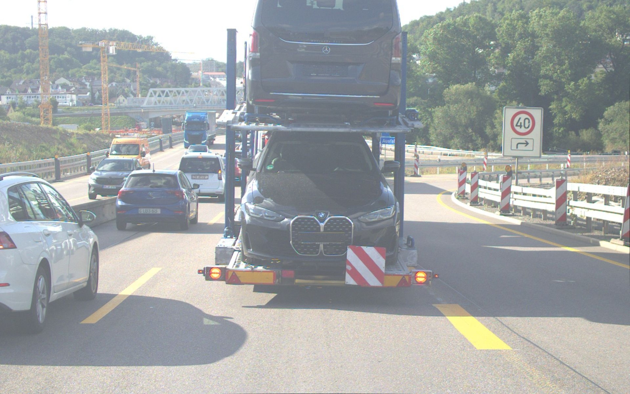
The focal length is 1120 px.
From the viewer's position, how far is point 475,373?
8.74 meters

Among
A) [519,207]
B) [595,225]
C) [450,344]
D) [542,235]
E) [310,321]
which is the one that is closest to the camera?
[450,344]

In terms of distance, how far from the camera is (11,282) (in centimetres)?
929

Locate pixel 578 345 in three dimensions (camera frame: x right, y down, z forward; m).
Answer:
(2.39, 1.36, 10.10)

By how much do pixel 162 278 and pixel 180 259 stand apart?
2866 millimetres

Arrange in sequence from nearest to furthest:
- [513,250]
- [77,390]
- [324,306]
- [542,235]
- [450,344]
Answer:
[77,390] < [450,344] < [324,306] < [513,250] < [542,235]

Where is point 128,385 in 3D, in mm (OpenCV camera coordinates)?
(-1338, 1385, 8156)

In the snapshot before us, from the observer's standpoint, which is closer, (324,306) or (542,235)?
(324,306)

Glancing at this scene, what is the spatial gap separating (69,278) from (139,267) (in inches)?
258

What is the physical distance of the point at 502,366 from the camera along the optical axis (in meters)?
8.87

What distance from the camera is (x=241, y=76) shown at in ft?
51.6

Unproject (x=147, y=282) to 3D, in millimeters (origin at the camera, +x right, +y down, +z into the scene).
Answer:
(-2217, 1190, 15111)

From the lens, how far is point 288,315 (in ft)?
39.4

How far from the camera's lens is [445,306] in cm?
1270

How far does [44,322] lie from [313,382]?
10.1 feet

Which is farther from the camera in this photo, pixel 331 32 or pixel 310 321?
pixel 331 32

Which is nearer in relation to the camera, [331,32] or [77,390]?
[77,390]

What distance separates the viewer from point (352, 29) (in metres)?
12.8

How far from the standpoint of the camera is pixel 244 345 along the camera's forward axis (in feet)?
32.4

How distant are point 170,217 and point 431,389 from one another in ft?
60.5

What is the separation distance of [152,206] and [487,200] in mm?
17389

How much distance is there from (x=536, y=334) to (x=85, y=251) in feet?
15.4

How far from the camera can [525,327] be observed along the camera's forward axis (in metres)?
11.1
